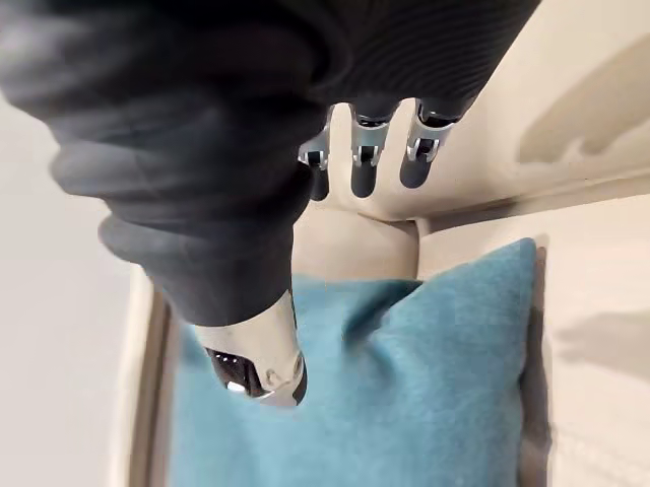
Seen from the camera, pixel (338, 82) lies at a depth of 62 mm.
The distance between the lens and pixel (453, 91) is 80 mm.
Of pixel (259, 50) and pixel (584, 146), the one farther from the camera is pixel (584, 146).
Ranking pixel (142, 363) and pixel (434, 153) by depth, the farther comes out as pixel (142, 363).
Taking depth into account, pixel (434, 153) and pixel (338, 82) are 102 mm apart.
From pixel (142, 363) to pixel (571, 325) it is 555 mm.
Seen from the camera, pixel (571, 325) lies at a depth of 211 mm.
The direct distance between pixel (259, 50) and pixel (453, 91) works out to 57 mm.
